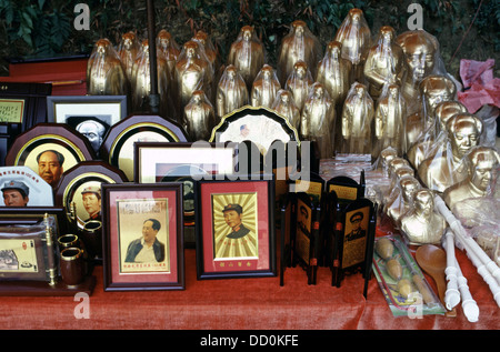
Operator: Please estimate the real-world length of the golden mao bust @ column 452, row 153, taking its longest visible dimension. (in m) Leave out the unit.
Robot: 0.24
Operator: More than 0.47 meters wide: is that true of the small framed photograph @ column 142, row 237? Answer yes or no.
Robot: no
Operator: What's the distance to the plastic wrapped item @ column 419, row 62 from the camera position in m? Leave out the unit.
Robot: 2.34
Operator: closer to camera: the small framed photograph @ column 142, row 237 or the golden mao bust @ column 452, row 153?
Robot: small framed photograph
